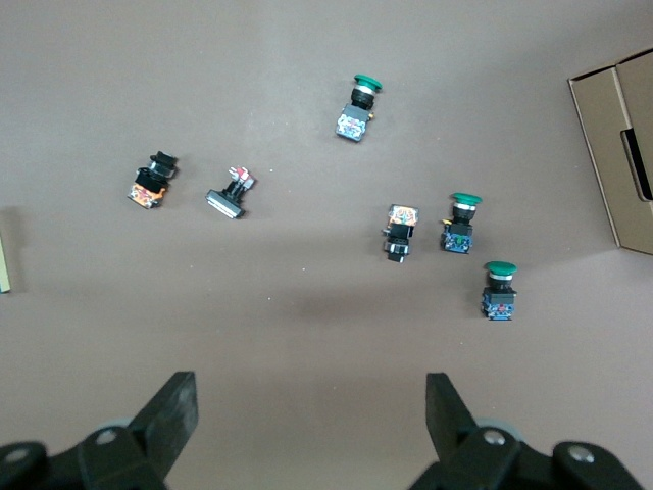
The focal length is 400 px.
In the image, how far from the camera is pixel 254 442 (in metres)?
0.62

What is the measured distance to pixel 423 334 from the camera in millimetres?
576

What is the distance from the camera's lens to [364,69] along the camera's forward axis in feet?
1.69

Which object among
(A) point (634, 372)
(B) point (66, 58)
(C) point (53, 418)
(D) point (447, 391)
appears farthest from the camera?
(C) point (53, 418)

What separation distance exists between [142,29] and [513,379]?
2.344ft

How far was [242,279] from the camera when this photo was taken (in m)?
0.57

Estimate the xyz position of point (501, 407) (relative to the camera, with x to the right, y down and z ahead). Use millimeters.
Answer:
(261, 244, 593)

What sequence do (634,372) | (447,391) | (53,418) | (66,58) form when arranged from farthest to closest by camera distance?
(53,418)
(634,372)
(66,58)
(447,391)

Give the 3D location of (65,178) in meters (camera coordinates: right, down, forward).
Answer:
(-0.371, -0.096, 0.550)

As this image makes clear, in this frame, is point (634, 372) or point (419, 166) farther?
point (634, 372)

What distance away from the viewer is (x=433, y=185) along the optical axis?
538 millimetres

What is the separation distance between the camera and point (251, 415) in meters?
0.61

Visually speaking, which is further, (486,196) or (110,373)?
(110,373)

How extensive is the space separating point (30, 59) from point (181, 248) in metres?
0.32

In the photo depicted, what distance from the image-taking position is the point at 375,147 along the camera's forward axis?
0.53 meters

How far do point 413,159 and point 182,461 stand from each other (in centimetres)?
58.7

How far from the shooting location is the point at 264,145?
1.756 feet

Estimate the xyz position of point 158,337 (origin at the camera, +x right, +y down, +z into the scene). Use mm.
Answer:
(-256, 136, 589)

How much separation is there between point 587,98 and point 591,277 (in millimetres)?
243

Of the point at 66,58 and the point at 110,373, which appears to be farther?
the point at 110,373

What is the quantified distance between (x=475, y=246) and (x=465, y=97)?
20.1cm

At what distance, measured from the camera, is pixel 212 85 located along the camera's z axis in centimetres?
52.4

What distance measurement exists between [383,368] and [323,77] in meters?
0.42
